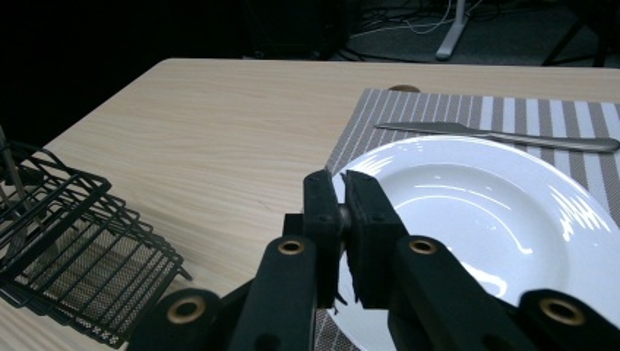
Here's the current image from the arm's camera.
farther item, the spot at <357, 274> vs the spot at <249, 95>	spot at <249, 95>
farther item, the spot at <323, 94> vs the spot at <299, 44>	spot at <299, 44>
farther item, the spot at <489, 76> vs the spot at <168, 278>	spot at <489, 76>
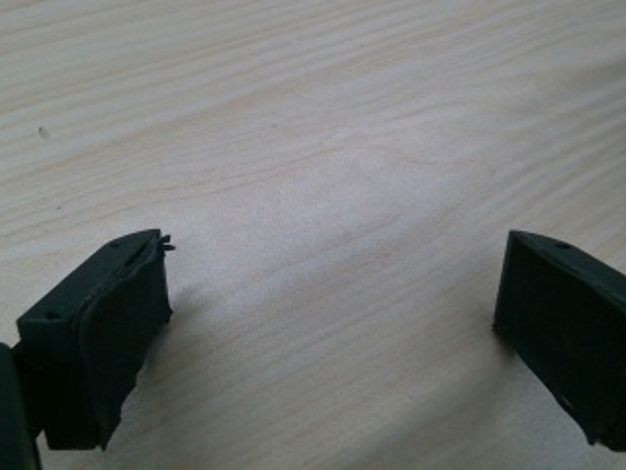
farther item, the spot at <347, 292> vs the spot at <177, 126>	spot at <177, 126>
